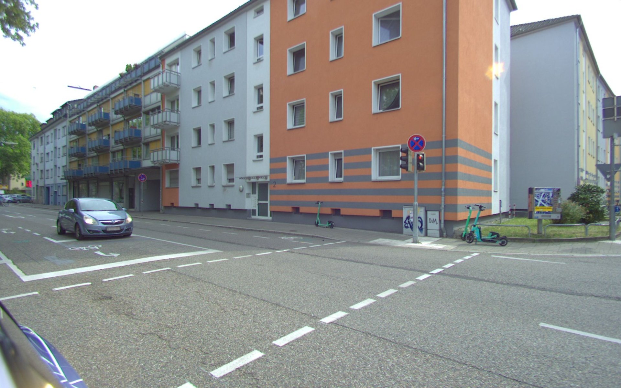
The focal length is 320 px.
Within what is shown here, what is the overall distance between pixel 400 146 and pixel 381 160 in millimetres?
1183

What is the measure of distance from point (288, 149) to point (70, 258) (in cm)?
1067

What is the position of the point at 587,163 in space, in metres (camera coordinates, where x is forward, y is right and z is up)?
(24.06, 21.04, 2.15)

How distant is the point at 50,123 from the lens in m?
57.6

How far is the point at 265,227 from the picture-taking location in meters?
15.8

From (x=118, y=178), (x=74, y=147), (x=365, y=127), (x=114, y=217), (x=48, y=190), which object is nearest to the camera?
(x=114, y=217)

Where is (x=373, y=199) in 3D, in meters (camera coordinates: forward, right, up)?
(13.42, 2.83, -0.27)

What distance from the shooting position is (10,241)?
11.2 metres

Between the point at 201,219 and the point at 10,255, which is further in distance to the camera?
the point at 201,219

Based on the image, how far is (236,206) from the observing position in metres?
19.6

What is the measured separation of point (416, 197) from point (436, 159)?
1521mm

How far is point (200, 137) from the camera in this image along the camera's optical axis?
24.7 metres

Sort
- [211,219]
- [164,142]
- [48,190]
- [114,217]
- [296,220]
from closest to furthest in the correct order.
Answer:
[114,217] < [296,220] < [211,219] < [164,142] < [48,190]

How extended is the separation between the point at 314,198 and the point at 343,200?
5.57 ft

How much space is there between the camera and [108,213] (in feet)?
37.7

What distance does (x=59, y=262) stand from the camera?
745cm

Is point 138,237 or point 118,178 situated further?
point 118,178

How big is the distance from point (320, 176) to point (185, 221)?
999 centimetres

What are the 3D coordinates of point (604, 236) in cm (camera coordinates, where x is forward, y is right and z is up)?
(1096, 1016, -144)

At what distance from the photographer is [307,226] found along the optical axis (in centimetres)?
1565

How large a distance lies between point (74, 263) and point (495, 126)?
1787 centimetres

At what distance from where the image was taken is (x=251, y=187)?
63.4 feet

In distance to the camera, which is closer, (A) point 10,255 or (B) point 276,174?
(A) point 10,255
